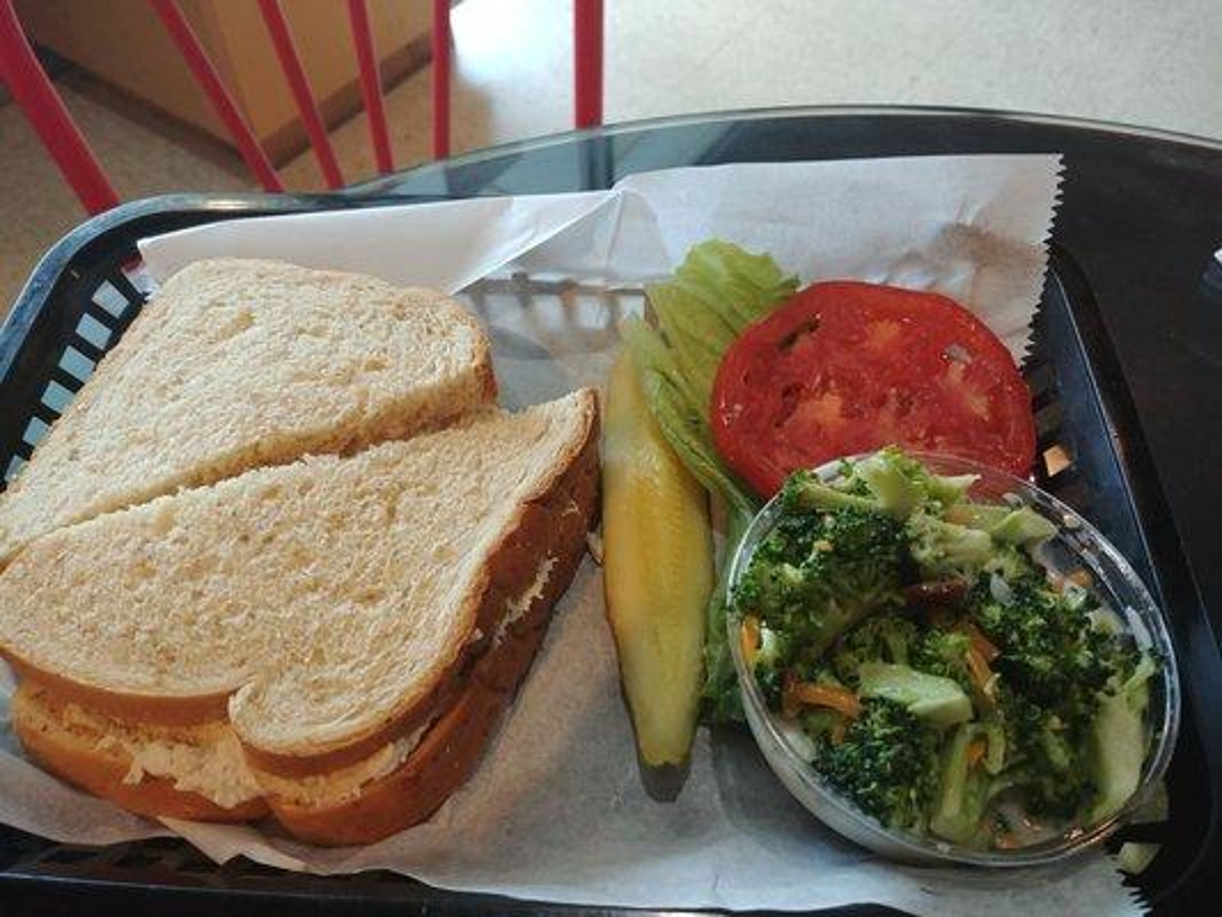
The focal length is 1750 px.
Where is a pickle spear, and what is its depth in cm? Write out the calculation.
Pixel: (654, 571)
Edges: (627, 351), (672, 764)
Size in the image = sqrt((672 - 627)^2 + (764 - 351)^2) = 415 px
Physical size ≈ 10.8 cm
Distance from the camera = focal length * physical size / size in the image = 1750 * 10.8 / 415 = 45.5 cm
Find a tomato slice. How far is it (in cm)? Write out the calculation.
Pixel: (867, 383)
Edges: (714, 388), (1025, 383)
Size in the image = sqrt((1025 - 714)^2 + (388 - 383)^2) = 311 px
Physical size ≈ 8.4 cm
Distance from the camera = focal length * physical size / size in the image = 1750 * 8.4 / 311 = 47.3 cm
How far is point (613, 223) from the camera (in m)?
0.514
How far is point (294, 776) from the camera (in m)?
0.406
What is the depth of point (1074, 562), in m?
0.438
